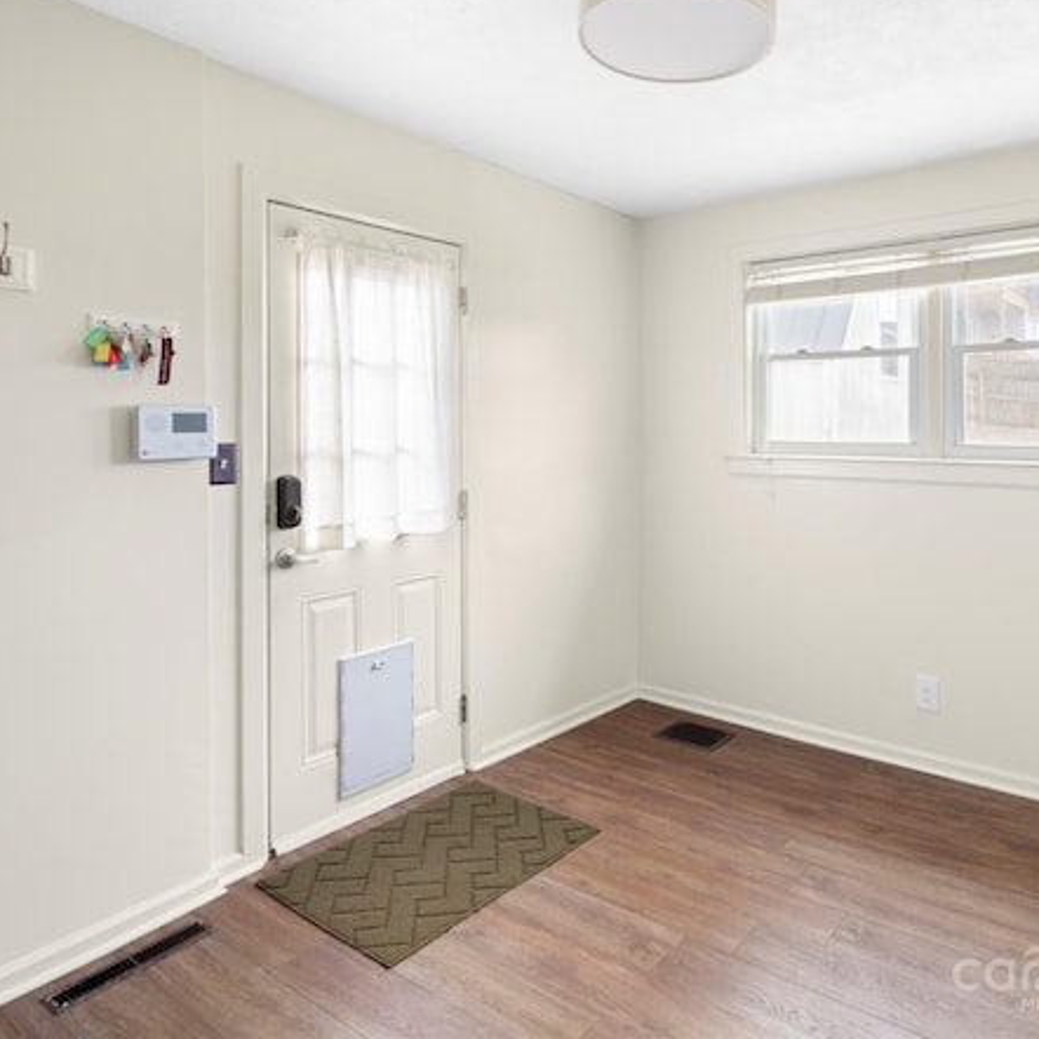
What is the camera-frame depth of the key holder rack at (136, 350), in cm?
226.4
